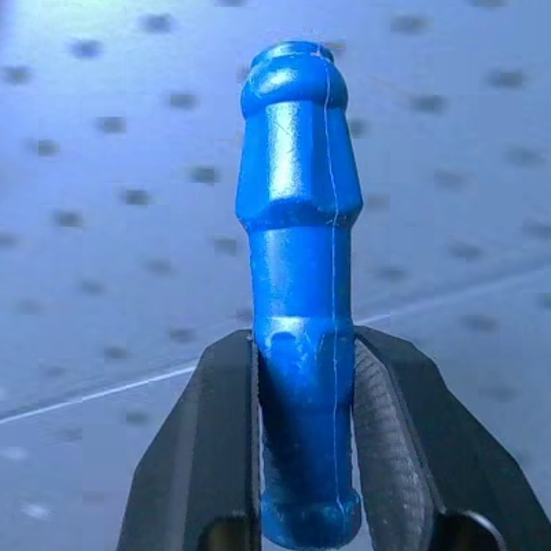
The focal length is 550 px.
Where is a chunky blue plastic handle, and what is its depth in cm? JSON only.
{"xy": [298, 293], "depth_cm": 8.9}
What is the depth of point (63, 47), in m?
0.17
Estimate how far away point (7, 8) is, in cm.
16.7
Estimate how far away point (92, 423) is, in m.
0.20
